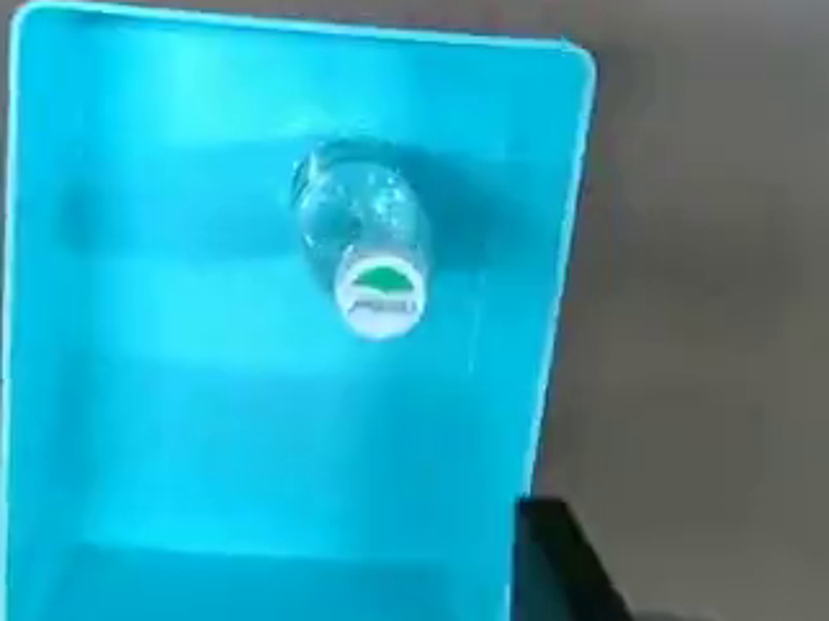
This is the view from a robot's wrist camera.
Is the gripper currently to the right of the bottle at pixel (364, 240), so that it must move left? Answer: No
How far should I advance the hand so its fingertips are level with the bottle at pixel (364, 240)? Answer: 211mm
